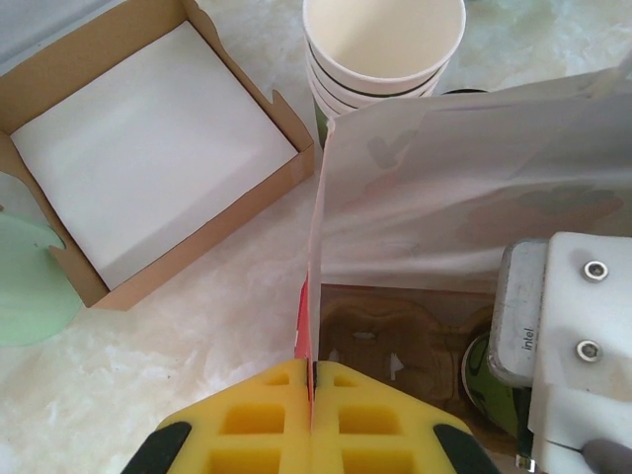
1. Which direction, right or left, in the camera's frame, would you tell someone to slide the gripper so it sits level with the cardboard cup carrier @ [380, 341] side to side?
Right.
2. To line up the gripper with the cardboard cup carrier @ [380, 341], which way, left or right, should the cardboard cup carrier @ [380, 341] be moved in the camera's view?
Left.
